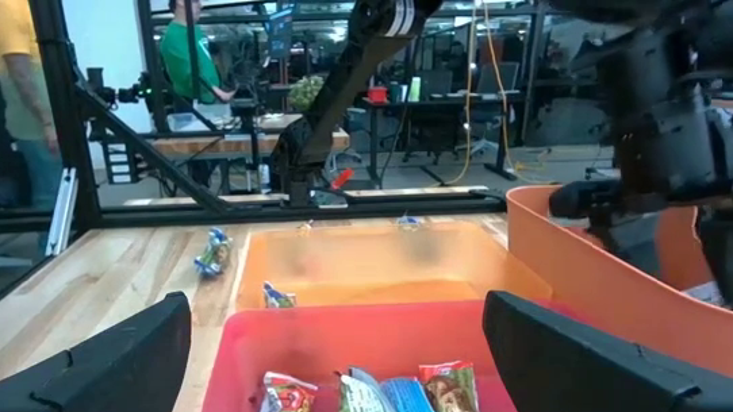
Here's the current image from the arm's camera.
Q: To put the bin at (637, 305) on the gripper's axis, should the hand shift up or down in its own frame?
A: Down.
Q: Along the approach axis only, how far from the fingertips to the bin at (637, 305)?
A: 13.2 cm.
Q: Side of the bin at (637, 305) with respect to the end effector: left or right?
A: Right.
